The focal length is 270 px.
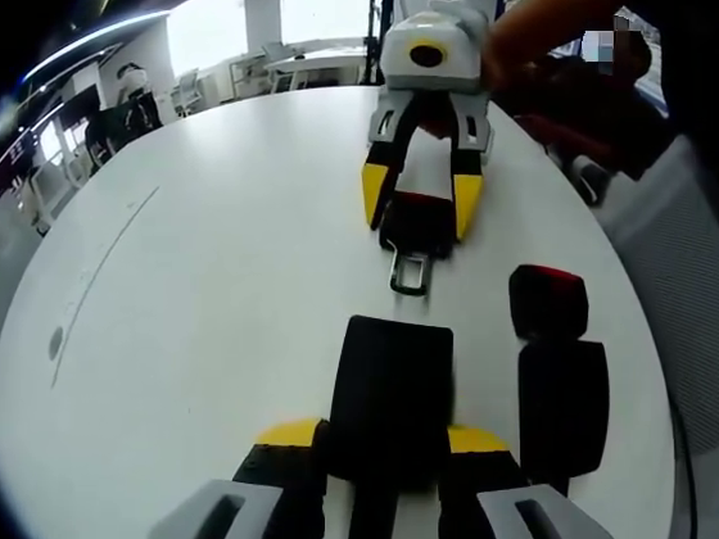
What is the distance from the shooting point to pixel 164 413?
120 mm

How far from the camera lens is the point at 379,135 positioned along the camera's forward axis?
0.201 m

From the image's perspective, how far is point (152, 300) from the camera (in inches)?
6.88

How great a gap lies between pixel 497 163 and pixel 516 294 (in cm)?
21.3

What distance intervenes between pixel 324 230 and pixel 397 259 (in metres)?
0.065

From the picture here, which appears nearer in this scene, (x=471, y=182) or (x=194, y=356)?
(x=194, y=356)

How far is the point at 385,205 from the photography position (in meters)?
0.205

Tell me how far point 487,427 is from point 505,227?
0.164 metres

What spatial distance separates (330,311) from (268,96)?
644 millimetres

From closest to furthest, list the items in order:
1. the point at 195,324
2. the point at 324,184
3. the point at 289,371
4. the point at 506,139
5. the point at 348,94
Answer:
the point at 289,371
the point at 195,324
the point at 324,184
the point at 506,139
the point at 348,94

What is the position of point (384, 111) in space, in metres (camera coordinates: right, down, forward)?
(0.019, -0.135, 0.202)

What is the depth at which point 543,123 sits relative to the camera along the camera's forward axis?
24.83 inches

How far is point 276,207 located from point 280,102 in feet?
1.390

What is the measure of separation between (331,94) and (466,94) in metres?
0.433

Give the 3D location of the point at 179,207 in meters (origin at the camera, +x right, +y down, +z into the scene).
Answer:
(-0.205, -0.075, 0.254)

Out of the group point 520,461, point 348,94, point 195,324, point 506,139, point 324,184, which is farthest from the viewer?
point 348,94

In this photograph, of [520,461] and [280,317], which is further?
[280,317]

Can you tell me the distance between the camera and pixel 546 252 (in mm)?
190

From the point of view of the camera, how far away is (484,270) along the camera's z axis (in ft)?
0.589

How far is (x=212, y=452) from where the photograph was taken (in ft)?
0.357

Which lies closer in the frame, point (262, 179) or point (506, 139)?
point (262, 179)

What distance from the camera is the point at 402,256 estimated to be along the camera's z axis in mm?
183

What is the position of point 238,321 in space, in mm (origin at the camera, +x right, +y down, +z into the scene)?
(-79, 32, 161)
